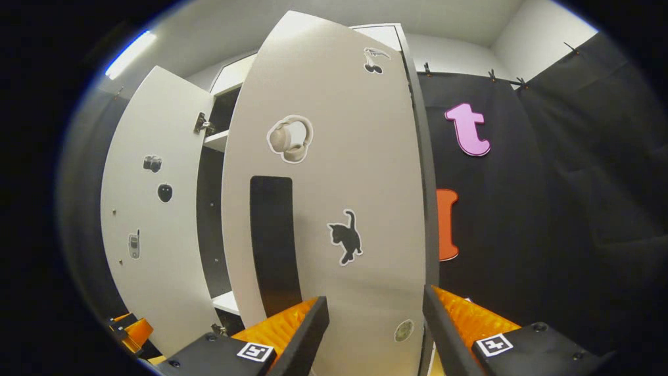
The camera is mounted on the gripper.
Query: distance camera point (477, 239)
1. 66 centimeters
2. 30 centimeters
Result: 1
Query: distance camera point (465, 101)
1. 44 centimeters
2. 144 centimeters
3. 79 centimeters
4. 260 centimeters
Result: 3
Query: distance camera point (398, 261)
1. 12 centimeters
2. 45 centimeters
3. 23 centimeters
Result: 3
Query: distance camera point (509, 325)
1. 3 centimeters
2. 2 centimeters
3. 5 centimeters
4. 10 centimeters
Result: 3
Query: distance camera point (211, 299)
1. 41 centimeters
2. 75 centimeters
Result: 1
Query: distance camera point (434, 149)
1. 78 centimeters
2. 155 centimeters
Result: 1
Query: Point (389, 117) is how far from the camera?
1. 11 centimeters
2. 17 centimeters
3. 7 centimeters
4. 27 centimeters
Result: 4
Query: distance from point (389, 117) to point (465, 101)?
1. 49 centimeters
2. 144 centimeters
3. 246 centimeters
4. 84 centimeters
Result: 4
